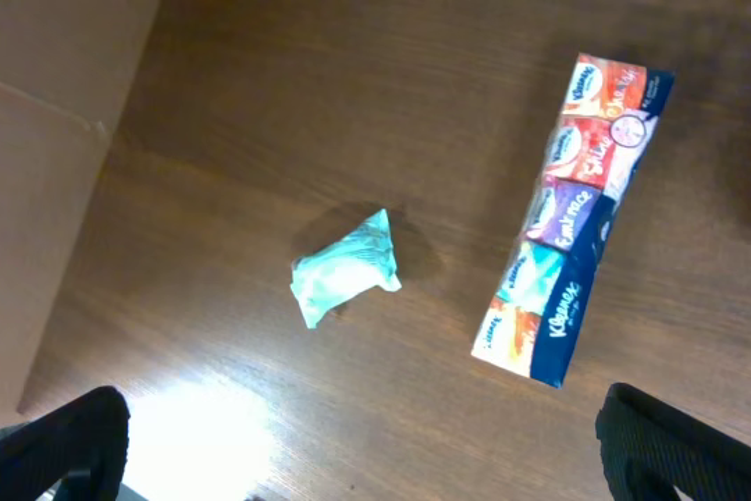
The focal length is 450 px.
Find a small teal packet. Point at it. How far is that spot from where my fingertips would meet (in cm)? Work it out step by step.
Where the fingertips would meet: pixel (376, 411), depth ≈ 9.5 cm
Small teal packet: pixel (353, 266), depth ≈ 42.4 cm
Forward = object depth − fingertip depth = 42.4 − 9.5 = 32.9 cm
Right of the fingertips ≈ -2.4 cm
Down from the fingertips ≈ -2.0 cm
Straight-line distance = √(forward² + right² + down²) = √(32.9² + (-2.4)² + (-2.0)²) = 33.0 cm
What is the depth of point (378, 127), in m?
0.478
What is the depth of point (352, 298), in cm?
46.5
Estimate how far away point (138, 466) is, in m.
0.085
